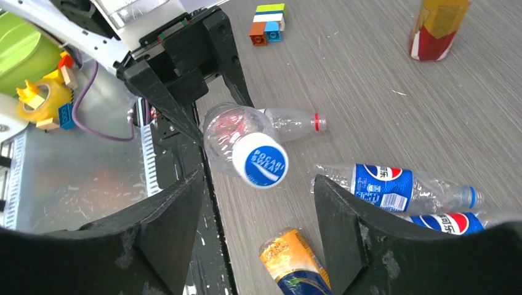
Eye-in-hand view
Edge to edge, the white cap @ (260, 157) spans 35 mm.
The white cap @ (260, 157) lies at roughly 150 mm from the camera.
